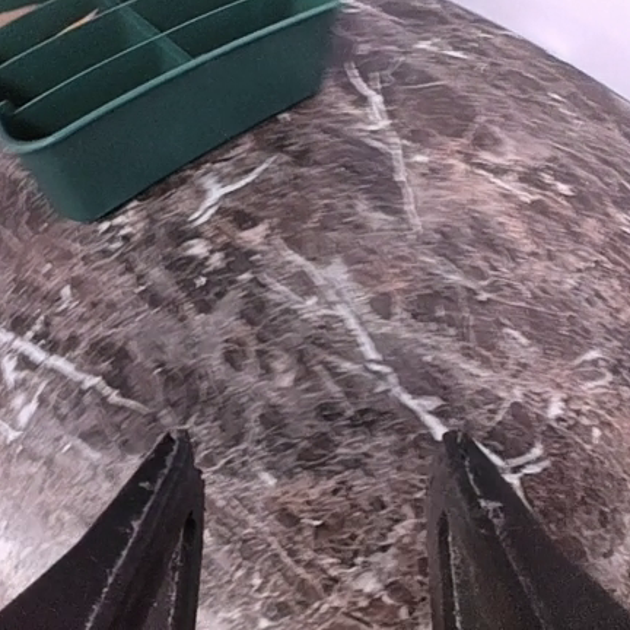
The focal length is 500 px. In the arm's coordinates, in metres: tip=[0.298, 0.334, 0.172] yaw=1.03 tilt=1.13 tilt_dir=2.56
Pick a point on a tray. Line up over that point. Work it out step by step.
Tray: at (159, 40)
Where the gripper would land: (289, 514)
Gap right in the image ≈ -0.092 m
Gap up in the image ≈ 0.255 m
Image right, in the arm's axes = (cos(yaw), sin(yaw)) = (cos(1.03), sin(1.03)) = (0.515, 0.857)
Image up, in the arm's axes = (-sin(yaw), cos(yaw)) = (-0.857, 0.515)
Move = gap right × image right + gap up × image up = -0.092 × (0.515, 0.857) + 0.255 × (-0.857, 0.515) = (-0.266, 0.052) m
Target = tip + move = (0.298, 0.334) + (-0.266, 0.052) = (0.032, 0.386) m
Length of the move = √((-0.266)² + 0.052²) = 0.271 m
Already lined up (within 0.02 m)? 0.271 ≥ 0.02, so no
